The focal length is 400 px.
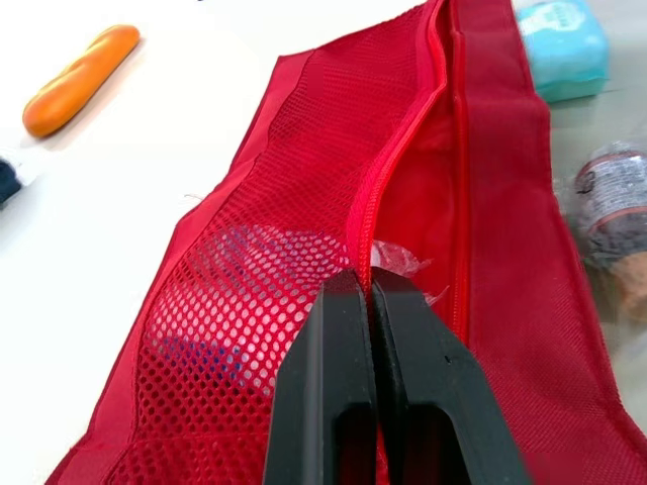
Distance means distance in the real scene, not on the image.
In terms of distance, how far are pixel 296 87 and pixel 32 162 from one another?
0.27m

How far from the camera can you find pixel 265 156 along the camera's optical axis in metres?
0.19

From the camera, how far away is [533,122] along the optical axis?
17.6 centimetres

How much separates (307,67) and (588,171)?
6.03 inches

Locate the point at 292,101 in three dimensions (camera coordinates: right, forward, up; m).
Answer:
(-0.017, 0.213, 0.076)

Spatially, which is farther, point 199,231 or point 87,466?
point 199,231

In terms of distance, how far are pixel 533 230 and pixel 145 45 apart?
52.6cm

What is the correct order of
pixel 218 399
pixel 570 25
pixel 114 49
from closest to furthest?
pixel 218 399, pixel 570 25, pixel 114 49

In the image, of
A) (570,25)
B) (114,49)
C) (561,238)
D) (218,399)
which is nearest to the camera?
(218,399)

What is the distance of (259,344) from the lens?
0.12 m

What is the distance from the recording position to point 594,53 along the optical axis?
199 mm

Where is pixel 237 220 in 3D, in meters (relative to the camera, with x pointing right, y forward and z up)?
(-0.034, 0.156, 0.009)

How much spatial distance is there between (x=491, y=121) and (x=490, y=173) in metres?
0.03

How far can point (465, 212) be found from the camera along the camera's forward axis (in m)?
0.15

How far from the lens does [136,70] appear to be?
44.2 centimetres

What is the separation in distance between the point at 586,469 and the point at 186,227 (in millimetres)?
171

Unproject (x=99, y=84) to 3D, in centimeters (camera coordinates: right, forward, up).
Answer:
(-25.3, 44.0, 17.8)

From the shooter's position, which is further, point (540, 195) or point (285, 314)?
point (540, 195)

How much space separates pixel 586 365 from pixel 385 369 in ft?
0.28

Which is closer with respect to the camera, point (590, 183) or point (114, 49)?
point (590, 183)

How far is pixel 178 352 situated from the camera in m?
0.13

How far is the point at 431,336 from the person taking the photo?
0.221 ft

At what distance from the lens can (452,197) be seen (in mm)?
157
